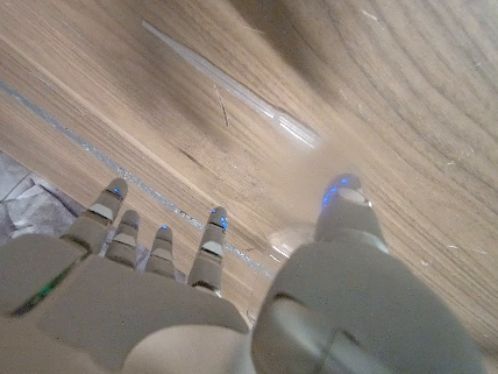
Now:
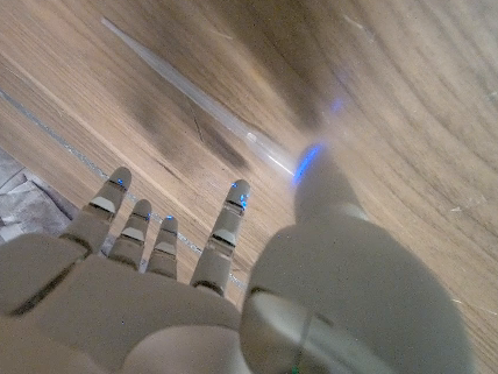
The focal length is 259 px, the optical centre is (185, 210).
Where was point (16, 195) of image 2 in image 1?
[25, 199]
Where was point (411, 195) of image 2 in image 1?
[414, 154]
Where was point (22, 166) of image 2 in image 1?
[29, 170]
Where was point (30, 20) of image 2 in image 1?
[66, 26]
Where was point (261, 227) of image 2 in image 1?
[278, 204]
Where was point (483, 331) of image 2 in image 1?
[474, 271]
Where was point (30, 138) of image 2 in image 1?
[44, 140]
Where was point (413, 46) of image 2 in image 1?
[416, 31]
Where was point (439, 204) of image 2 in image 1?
[437, 160]
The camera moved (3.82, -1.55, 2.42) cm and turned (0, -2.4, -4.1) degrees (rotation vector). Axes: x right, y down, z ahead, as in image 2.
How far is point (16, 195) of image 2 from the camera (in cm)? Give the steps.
Same point in image 1: (25, 199)
Lens distortion: small
Corrected for the turn = (25, 199) rotated by (0, 2.4, 4.1) degrees = (41, 189)
Parallax in x = 41 − 16 = 25 px
Pixels from centre = 41 − 185 = -144 px
Depth = (focal length × move right − pixels from centre × move ahead) ÷ parallax = (259 × 3.82 − (-144) × 2.42) ÷ 25 = (989.38 − (-348.48)) ÷ 25 = 1337.86 ÷ 25 = 53.5 cm
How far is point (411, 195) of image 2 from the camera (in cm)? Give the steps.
Same point in image 1: (414, 154)
Lens distortion: small
Corrected for the turn = (414, 154) rotated by (0, 2.4, 4.1) degrees = (438, 169)
Parallax in x = 438 − 411 = 27 px
Pixels from centre = 438 − 185 = 253 px
Depth = (focal length × move right − pixels from centre × move ahead) ÷ parallax = (259 × 3.82 − 253 × 2.42) ÷ 27 = (989.38 − 612.26) ÷ 27 = 377.12 ÷ 27 = 14.0 cm
